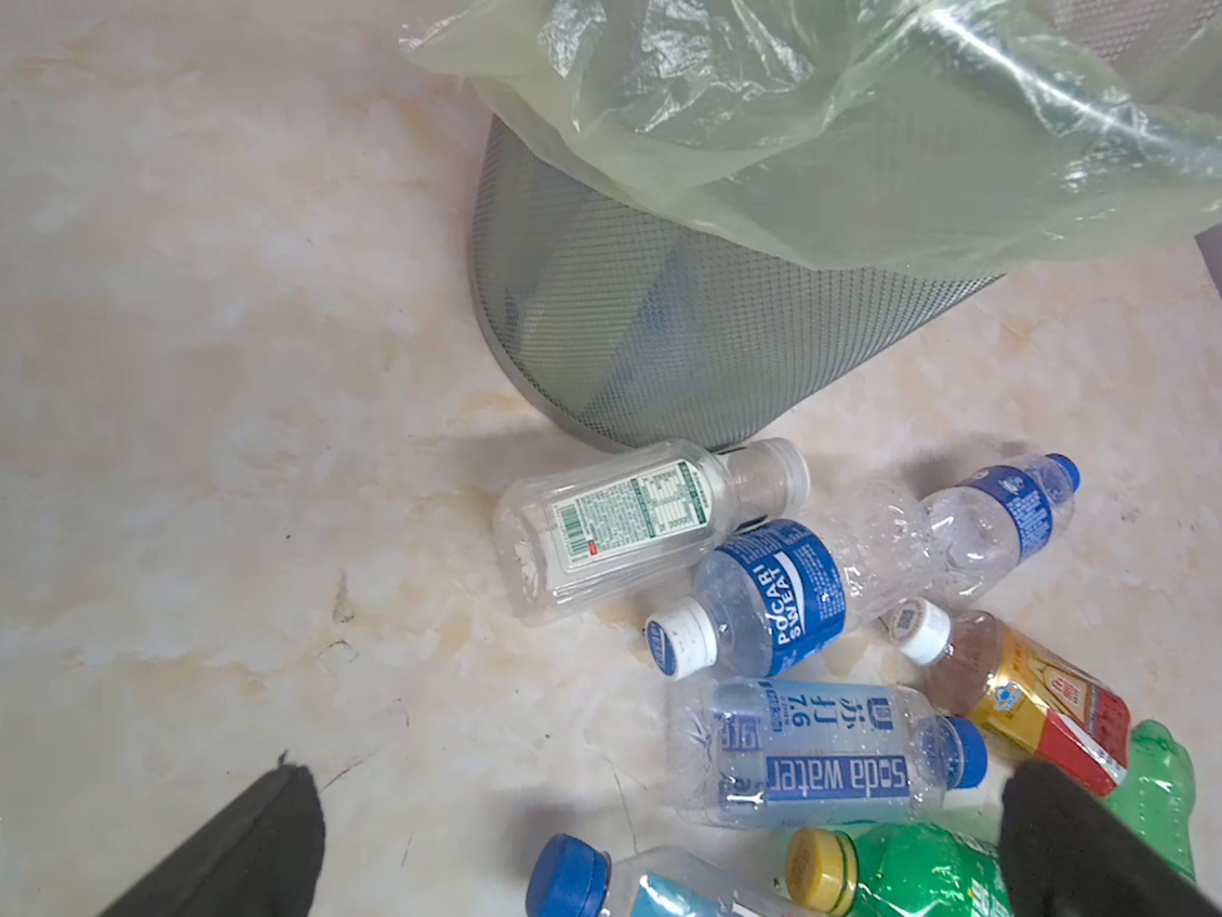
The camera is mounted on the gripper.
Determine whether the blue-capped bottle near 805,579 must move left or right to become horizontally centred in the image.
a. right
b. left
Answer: b
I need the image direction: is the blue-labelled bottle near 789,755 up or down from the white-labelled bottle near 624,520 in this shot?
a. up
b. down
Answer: b
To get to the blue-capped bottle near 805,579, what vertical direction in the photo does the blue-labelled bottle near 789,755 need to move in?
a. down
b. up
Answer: b
